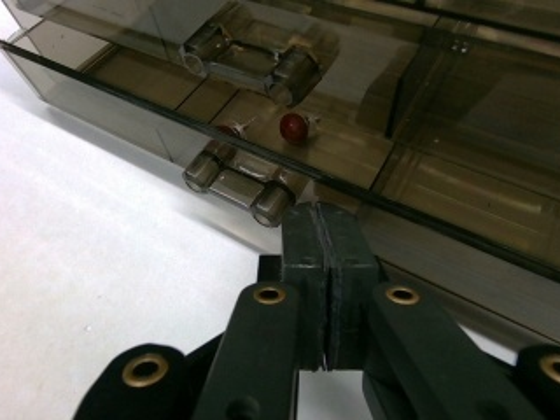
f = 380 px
camera to the surface at (347, 287) distance pls
Measure in cm. 7.1
Could you estimate how far the surface at (177, 251) is from the camera, in cm? 12.6
Distance from the surface at (312, 305) to the surface at (331, 200), in cm? 2.9
